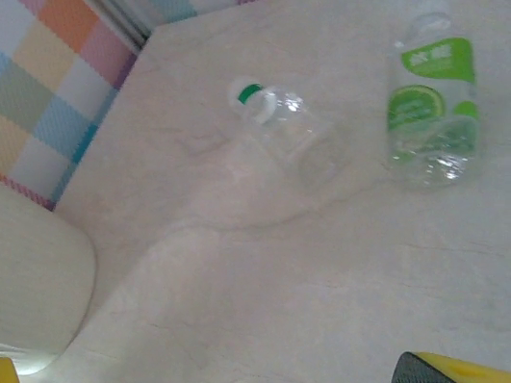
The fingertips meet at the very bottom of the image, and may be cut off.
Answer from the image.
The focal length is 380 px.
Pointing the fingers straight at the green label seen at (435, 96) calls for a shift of 16.4 centimeters to the right and 4.2 centimeters up.
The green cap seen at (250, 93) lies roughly 36.1 centimeters from the fingertips.
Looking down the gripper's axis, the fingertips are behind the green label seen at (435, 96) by 21.2 centimeters.
